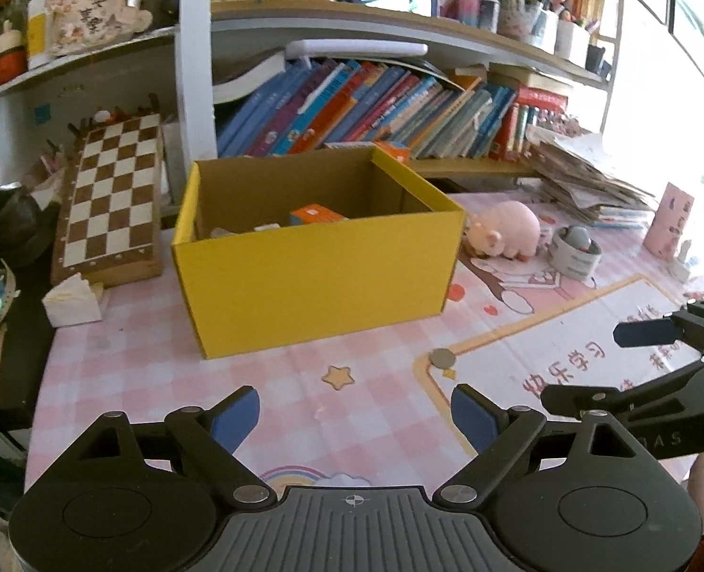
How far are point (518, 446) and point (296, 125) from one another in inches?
23.34

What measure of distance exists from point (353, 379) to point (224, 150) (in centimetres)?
44.9

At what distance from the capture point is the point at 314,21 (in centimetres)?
48.5

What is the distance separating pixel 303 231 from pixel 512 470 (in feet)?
0.704

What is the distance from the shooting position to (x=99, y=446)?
6.8 cm

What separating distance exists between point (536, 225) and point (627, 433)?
16.94 inches

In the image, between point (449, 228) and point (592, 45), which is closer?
point (449, 228)

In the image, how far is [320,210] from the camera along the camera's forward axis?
0.417 m

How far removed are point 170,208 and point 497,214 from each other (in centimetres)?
51.4

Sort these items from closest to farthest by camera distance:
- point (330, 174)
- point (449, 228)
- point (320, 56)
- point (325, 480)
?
point (325, 480), point (449, 228), point (330, 174), point (320, 56)

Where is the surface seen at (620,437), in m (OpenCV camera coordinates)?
(0.069, 0.038, 0.065)

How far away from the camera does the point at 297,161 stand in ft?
1.384

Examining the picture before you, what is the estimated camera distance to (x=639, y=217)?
24.69 inches

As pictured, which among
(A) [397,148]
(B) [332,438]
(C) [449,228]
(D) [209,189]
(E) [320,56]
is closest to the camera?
(B) [332,438]

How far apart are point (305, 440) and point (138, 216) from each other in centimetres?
32.5

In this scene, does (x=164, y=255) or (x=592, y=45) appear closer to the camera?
(x=164, y=255)

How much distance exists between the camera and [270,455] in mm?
228

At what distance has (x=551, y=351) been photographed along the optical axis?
0.324 meters

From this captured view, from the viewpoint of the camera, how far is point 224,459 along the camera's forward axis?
0.225 feet

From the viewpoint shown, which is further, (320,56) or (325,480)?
(320,56)

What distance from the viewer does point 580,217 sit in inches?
24.95

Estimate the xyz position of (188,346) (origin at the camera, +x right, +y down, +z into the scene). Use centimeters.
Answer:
(-15.4, 5.6, 30.4)

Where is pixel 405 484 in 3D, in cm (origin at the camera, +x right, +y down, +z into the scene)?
(3.7, 13.7, 21.5)
